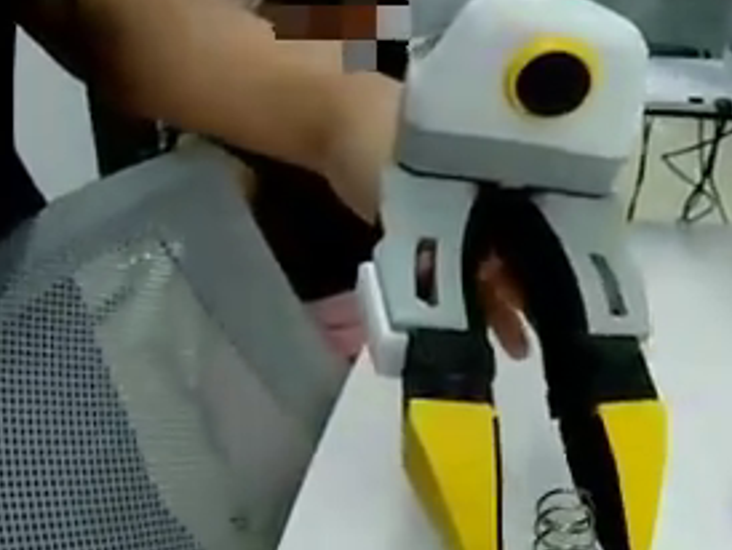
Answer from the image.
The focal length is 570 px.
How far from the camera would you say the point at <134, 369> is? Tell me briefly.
About 9.8 inches.

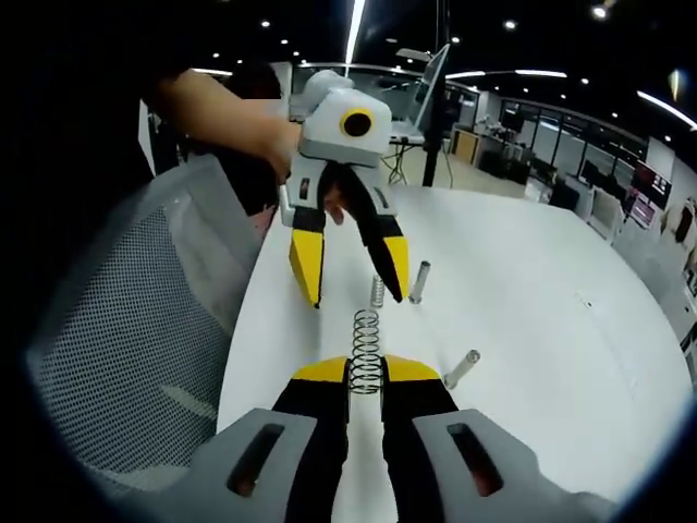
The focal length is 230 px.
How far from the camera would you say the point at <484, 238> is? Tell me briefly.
About 16.8 inches.

